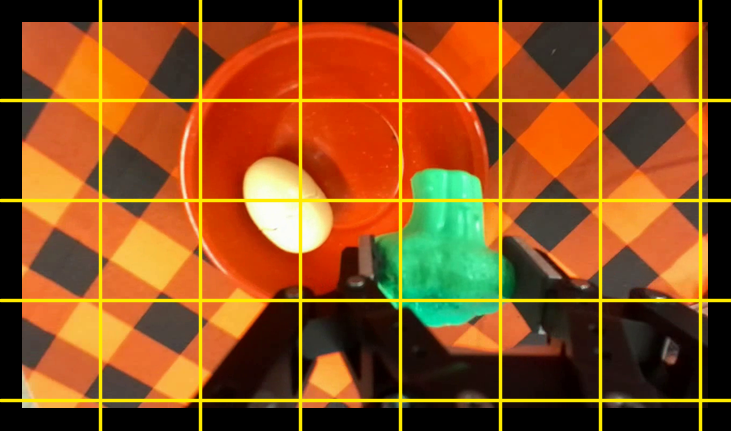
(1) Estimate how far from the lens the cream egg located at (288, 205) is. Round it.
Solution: 9 inches
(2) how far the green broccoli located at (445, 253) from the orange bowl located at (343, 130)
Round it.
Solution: 6 inches
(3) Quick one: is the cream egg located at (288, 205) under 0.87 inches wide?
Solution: Nope
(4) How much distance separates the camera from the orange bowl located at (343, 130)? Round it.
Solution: 10 inches
